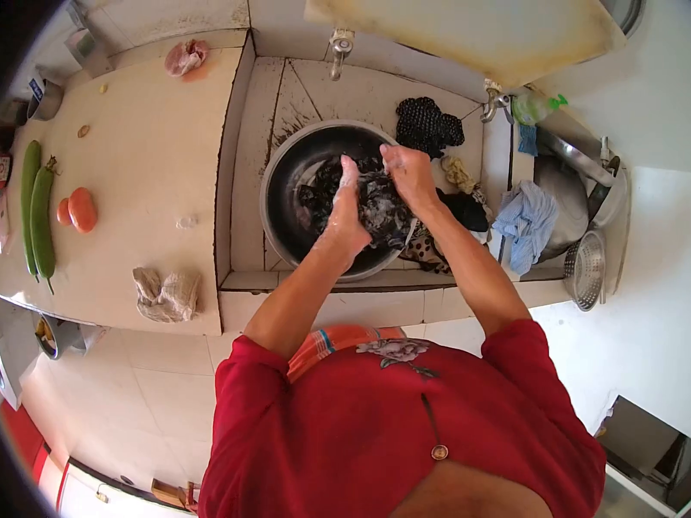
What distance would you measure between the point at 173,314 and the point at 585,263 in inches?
52.83

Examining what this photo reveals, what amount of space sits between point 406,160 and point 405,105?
331 millimetres

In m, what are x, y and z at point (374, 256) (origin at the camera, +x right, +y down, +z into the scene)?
(0.066, -0.005, 0.599)

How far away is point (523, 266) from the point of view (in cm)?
57.7

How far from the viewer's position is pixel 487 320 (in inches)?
12.45

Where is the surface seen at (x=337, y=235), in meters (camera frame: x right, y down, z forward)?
(-0.010, -0.031, 0.351)

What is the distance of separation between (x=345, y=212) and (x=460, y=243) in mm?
165

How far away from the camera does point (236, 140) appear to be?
0.54 metres

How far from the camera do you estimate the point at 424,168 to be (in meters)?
0.35

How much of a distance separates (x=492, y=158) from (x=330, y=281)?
60.6cm

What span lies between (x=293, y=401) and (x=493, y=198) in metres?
0.70

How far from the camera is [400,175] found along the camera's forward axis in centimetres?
36.6

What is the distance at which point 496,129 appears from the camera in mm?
596

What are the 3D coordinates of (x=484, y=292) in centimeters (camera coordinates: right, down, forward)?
(18.3, 4.4, 31.5)

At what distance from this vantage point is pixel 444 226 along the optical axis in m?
0.35

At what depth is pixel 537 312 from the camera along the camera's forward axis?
1.49 meters

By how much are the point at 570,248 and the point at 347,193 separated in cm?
82.5

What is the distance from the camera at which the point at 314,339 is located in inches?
18.19
